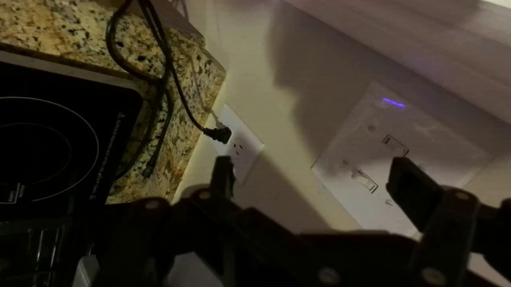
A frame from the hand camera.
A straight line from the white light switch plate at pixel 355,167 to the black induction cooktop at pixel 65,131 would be 43.0 centimeters long.
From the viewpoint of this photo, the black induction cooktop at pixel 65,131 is 45.7 centimeters away.
